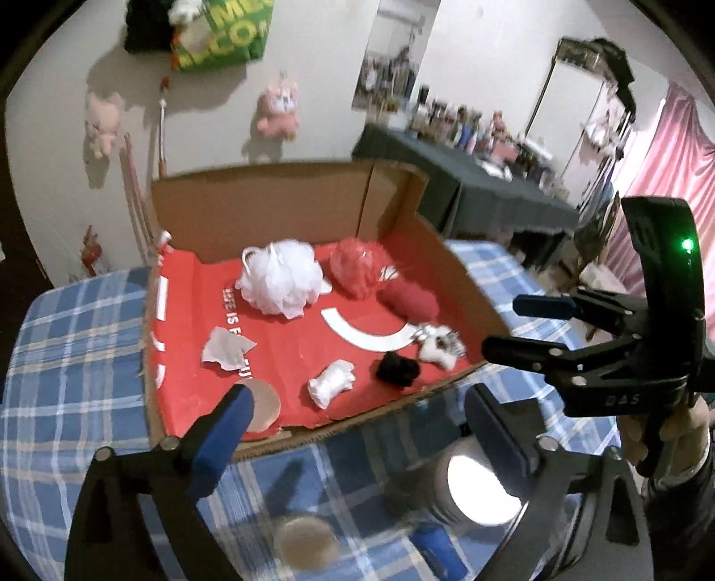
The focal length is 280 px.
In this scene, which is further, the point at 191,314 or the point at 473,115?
the point at 473,115

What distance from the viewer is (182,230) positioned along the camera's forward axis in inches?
10.93

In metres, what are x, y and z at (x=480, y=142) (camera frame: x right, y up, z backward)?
(0.627, 0.865, -1.117)

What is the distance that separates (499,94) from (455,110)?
38.9 cm

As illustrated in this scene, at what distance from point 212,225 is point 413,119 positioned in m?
1.156

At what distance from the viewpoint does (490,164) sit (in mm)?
1057

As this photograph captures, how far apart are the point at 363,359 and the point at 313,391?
0.250 feet

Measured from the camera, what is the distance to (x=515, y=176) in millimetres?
1117

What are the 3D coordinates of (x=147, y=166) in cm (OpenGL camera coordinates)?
(-88.8, 60.7, -77.5)

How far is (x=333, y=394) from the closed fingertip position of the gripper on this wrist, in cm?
12.2

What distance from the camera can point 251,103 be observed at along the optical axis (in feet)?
2.670

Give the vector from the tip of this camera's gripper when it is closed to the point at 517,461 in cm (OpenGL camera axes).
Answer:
(5.0, -1.2, 6.5)

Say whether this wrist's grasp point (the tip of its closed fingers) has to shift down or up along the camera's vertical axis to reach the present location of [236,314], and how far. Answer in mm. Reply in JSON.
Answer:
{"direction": "up", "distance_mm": 30}

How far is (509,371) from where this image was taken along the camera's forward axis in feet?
1.083

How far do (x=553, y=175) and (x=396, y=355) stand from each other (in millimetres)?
1533

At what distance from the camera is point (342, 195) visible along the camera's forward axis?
0.351 meters

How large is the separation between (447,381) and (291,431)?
155mm

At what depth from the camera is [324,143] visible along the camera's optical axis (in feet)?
3.613

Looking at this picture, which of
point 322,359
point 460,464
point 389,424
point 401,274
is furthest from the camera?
point 401,274

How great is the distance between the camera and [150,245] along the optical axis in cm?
103.6

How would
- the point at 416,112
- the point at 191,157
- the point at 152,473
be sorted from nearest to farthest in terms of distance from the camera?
the point at 152,473, the point at 191,157, the point at 416,112

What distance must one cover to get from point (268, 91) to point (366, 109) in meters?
0.470

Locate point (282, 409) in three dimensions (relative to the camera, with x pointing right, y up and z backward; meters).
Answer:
(-0.071, -0.093, -0.238)

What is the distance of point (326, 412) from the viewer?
9.55 inches

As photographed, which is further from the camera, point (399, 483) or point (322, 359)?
point (322, 359)

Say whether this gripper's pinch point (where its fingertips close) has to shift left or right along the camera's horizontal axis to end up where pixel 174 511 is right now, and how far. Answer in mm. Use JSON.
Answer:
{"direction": "left", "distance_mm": 44}
